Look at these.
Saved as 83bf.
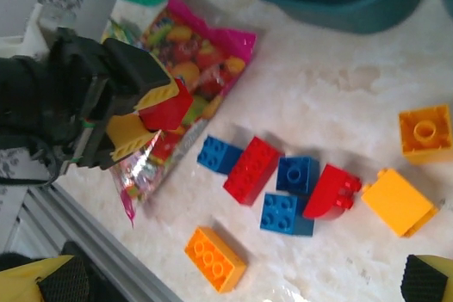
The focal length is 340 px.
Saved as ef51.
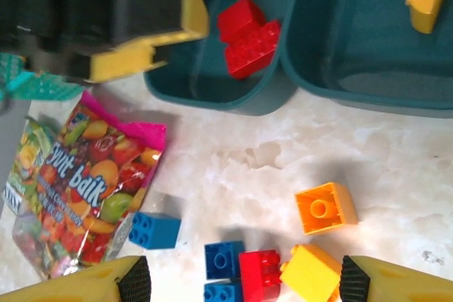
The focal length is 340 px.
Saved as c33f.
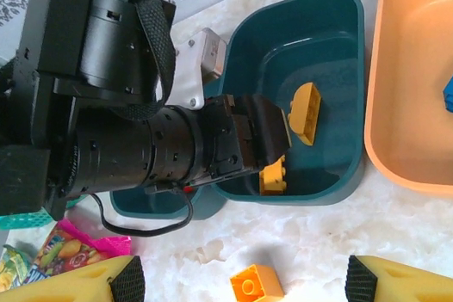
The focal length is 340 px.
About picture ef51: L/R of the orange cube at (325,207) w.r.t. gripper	right
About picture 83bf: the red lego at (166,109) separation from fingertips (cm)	23.0
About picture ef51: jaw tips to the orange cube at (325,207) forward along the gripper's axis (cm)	13.7
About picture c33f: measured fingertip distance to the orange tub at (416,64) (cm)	33.7
